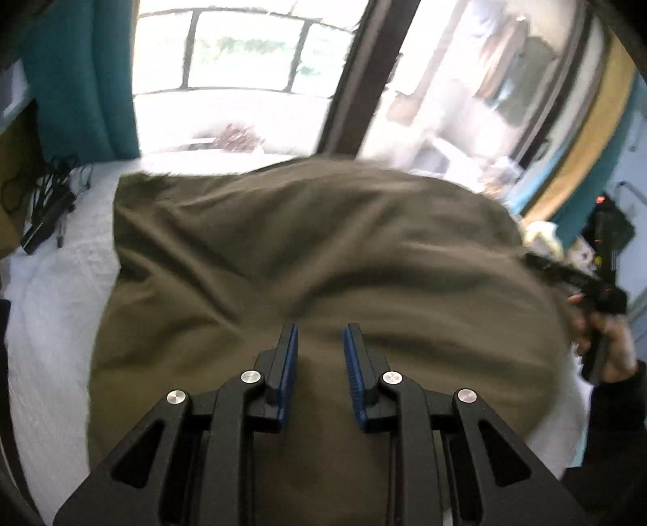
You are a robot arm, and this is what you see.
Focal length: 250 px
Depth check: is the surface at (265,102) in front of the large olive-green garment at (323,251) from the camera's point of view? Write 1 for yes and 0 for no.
0
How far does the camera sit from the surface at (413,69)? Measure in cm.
~141.3 centimetres
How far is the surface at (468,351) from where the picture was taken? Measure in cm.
~12.9 centimetres
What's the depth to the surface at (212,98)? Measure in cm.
~119.1 centimetres
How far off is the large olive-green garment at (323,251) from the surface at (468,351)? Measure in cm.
~11.3 centimetres
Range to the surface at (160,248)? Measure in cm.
~12.9 centimetres
